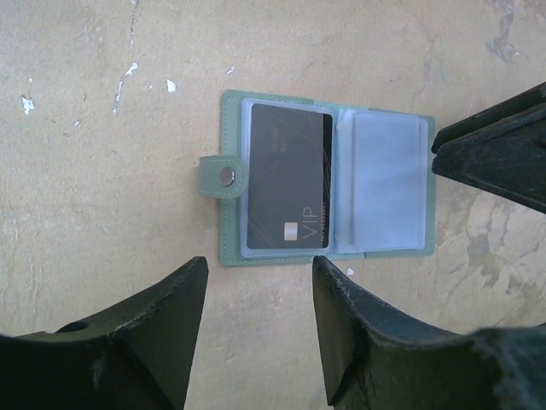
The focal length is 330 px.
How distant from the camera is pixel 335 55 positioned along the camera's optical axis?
222mm

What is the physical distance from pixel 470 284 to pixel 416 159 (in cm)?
12.0

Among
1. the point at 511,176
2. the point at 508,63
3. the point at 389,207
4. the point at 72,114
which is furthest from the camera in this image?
the point at 508,63

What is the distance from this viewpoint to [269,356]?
212mm

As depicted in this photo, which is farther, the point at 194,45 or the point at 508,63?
the point at 508,63

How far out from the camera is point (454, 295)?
26.4 cm

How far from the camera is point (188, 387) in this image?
196 mm

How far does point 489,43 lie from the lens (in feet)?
0.882

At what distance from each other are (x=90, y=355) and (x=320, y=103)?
7.85 inches

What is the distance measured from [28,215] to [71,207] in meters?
0.019

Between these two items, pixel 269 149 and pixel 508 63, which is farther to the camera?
pixel 508 63

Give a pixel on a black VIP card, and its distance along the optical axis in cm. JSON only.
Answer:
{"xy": [286, 175], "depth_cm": 20.2}

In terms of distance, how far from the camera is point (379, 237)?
8.88 inches

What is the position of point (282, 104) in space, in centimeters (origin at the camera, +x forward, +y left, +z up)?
(20.1, -0.3, 6.3)

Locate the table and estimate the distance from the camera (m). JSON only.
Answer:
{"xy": [102, 188], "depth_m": 0.178}

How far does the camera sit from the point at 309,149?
0.207 meters

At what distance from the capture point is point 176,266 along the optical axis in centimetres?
19.2

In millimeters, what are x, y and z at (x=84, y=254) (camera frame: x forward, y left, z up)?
(176, 103, -25)

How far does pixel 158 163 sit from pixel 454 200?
0.221 metres
